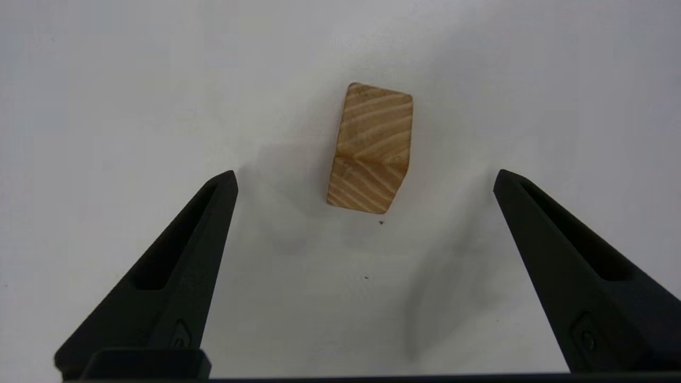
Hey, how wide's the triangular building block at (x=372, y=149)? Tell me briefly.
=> Something like 2.4 centimeters.
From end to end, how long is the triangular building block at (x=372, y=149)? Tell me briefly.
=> 4.8 centimeters end to end.
